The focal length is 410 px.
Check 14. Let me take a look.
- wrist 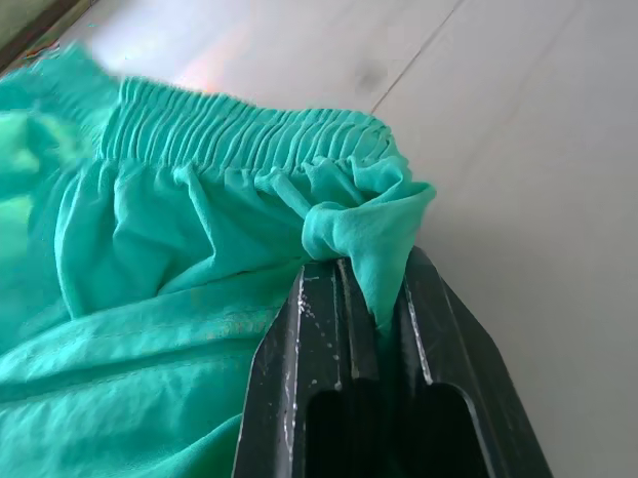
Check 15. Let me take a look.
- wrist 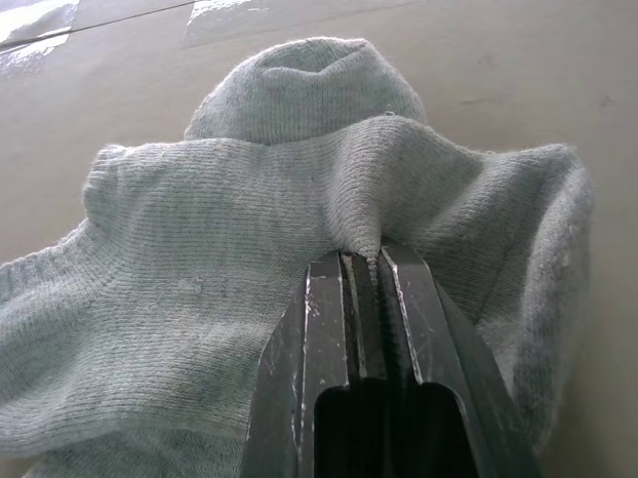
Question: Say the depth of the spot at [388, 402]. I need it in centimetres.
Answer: 6.2 cm

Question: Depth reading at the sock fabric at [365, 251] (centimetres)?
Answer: 8.7 cm

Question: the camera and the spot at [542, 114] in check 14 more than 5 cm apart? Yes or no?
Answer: Yes

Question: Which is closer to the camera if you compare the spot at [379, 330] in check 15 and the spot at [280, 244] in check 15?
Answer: The spot at [379, 330] in check 15

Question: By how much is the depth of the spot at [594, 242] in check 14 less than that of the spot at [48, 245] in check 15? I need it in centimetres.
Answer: 3.5 cm

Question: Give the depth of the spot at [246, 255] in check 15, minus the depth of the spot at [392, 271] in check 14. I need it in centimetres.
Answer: 3.4 cm

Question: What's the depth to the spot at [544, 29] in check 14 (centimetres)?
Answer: 12.1 cm

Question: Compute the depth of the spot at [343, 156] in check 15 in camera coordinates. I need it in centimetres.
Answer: 10.0 cm

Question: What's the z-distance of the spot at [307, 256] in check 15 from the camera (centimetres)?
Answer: 9.7 cm

